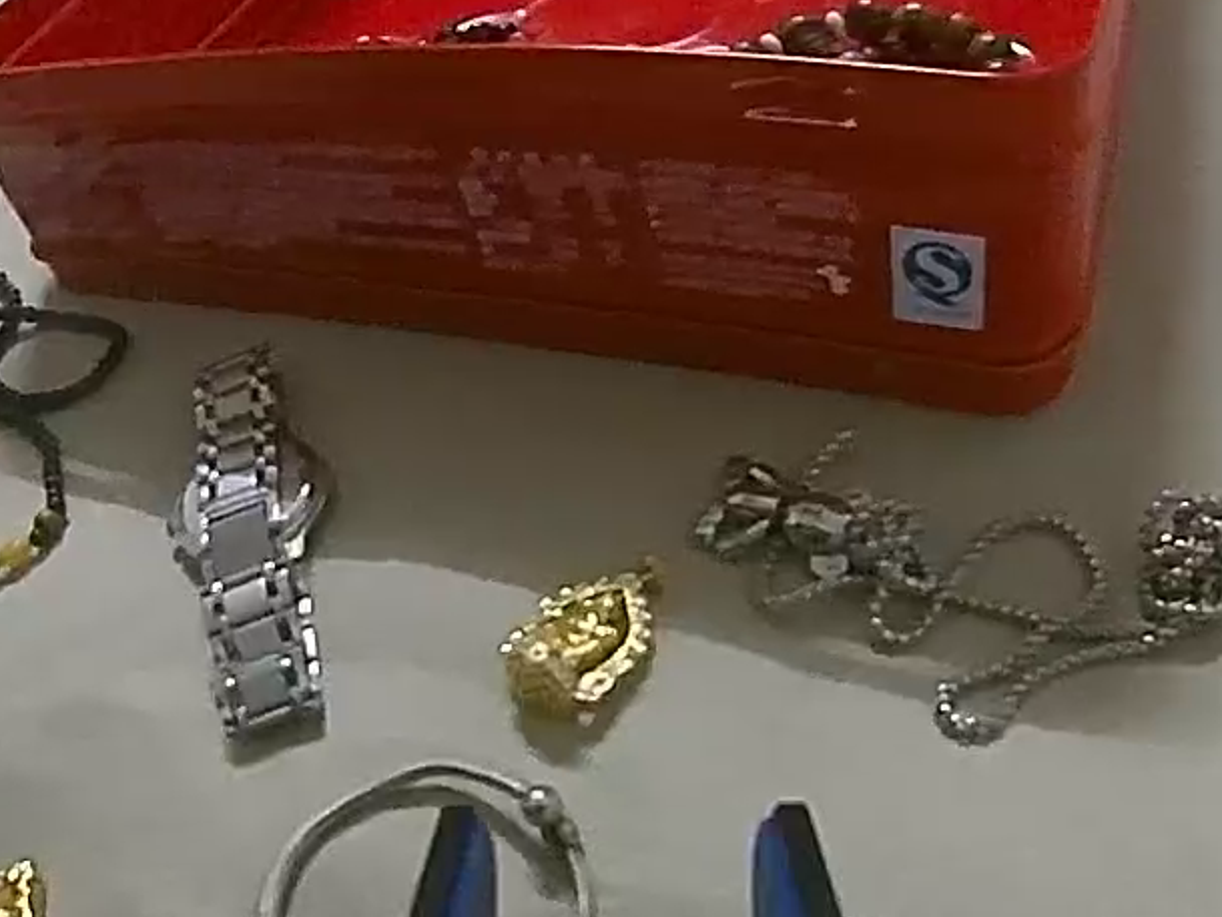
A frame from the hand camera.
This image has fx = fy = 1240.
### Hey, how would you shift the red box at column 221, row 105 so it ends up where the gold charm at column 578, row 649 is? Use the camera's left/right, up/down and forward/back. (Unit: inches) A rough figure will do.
3 in to the right; 4 in down; 1 in back

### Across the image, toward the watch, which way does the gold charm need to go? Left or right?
left

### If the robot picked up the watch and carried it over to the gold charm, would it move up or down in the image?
down

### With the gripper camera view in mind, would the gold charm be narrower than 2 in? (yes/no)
yes

